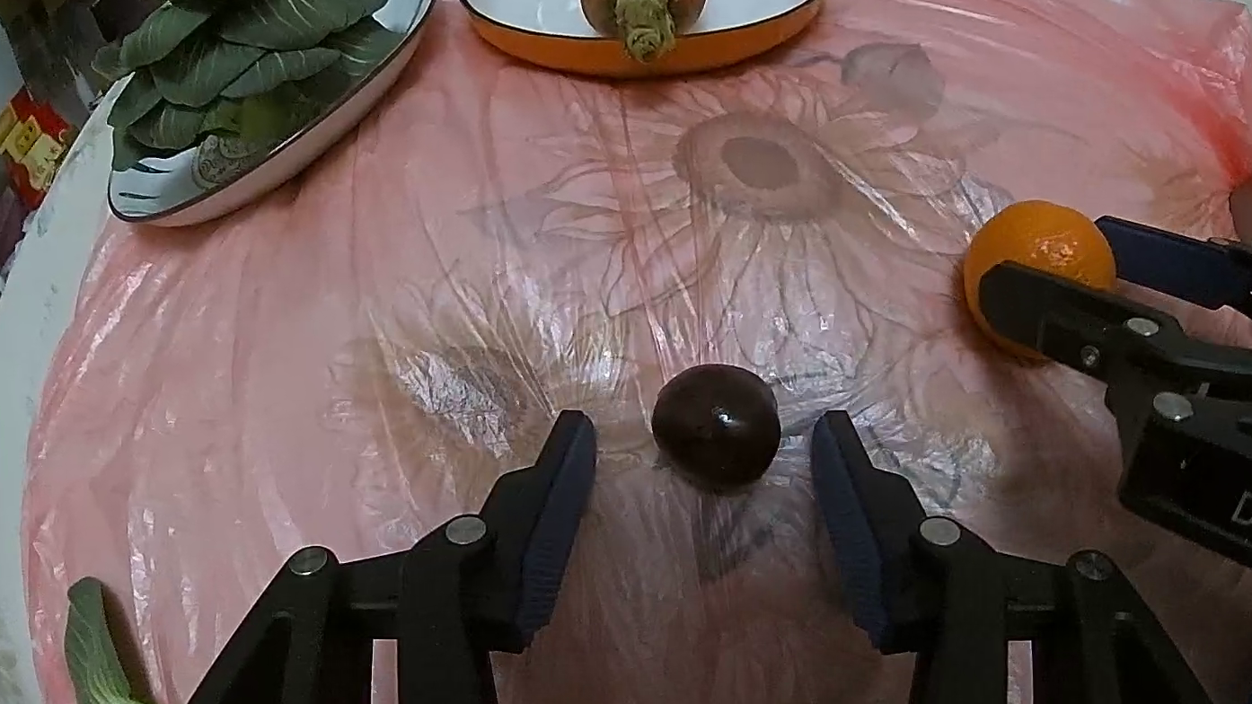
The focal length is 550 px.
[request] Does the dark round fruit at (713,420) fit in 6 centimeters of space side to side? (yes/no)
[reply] Yes
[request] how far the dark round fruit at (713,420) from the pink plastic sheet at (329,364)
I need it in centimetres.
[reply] 9.7
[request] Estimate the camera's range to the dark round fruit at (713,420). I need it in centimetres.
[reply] 10.6
